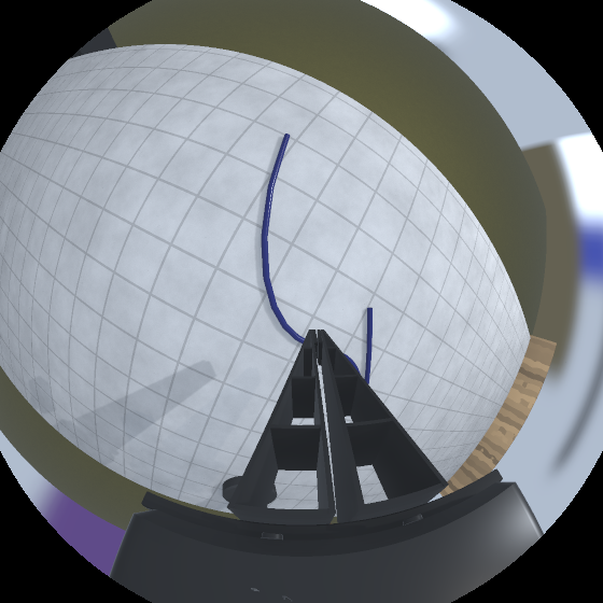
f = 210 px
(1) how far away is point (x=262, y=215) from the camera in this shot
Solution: Somewhere near 19.3 centimetres.
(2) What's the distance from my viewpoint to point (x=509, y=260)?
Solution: The camera is 149.3 centimetres from point (x=509, y=260).
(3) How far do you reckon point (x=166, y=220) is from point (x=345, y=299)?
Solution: It's about 20.9 centimetres.
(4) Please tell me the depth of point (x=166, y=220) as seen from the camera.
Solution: Around 16.9 centimetres.
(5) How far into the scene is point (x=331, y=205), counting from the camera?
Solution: 20.7 centimetres from the camera.
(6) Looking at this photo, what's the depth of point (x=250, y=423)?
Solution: Roughly 22.3 centimetres from the viewpoint.
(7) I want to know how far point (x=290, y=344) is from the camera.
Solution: That's 21.9 centimetres.
